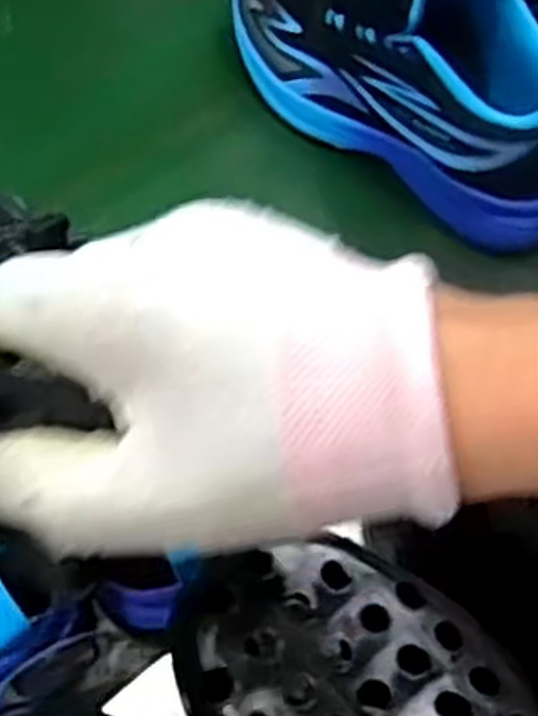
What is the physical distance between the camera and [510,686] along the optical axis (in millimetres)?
325

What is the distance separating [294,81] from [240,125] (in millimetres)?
50

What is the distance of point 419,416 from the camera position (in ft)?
0.722

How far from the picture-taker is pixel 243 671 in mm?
309

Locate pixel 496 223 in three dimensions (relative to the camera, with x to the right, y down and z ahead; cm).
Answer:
(12.4, -7.4, 57.5)

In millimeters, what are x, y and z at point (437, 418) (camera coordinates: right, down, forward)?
(35, 12, 221)

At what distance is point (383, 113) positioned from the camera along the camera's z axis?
0.585 meters

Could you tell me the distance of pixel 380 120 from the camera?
0.590m

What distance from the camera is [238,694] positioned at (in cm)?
30.8

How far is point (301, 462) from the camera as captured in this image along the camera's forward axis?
22.7 cm

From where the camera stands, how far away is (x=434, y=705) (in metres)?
0.305

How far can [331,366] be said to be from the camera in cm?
22.4

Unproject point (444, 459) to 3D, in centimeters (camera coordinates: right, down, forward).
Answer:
(3.6, 2.1, 22.3)
